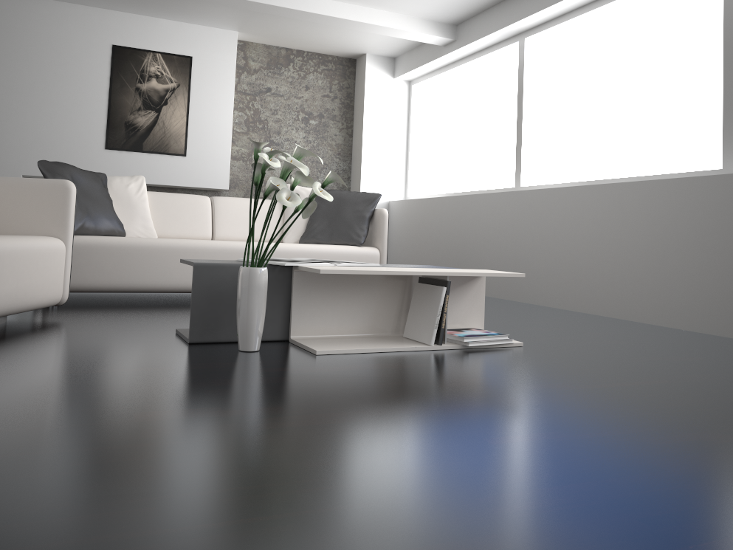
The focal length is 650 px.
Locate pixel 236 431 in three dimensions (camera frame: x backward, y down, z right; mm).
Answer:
(-1486, 341, -286)

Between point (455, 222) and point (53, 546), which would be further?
point (455, 222)

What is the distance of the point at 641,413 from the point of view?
181 centimetres

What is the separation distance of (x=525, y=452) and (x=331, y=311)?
1446mm

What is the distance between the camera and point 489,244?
18.0ft

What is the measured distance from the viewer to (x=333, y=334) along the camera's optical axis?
110 inches

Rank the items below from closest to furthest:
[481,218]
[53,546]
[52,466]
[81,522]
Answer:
[53,546]
[81,522]
[52,466]
[481,218]

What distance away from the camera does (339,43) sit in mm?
6691

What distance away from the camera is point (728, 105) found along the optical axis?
3663mm

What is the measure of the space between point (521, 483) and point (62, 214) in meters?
2.63

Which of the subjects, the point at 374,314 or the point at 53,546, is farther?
the point at 374,314

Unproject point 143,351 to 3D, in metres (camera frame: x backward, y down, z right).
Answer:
(-2.38, 0.27, -0.80)

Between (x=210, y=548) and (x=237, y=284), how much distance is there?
1.73 m

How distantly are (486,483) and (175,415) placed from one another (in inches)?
29.8

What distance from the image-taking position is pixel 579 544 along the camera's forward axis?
1.02 metres

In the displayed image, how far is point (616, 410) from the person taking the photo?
1.83 metres

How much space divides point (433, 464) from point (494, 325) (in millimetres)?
2328

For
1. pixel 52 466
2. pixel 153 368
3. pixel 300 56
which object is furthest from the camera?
pixel 300 56

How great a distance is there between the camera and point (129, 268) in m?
3.86

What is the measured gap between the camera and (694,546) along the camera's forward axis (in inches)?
40.4

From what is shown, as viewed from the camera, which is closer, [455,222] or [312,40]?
[455,222]

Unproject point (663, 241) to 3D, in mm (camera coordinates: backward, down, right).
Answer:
(-3858, -203, 1762)

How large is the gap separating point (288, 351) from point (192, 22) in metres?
4.83
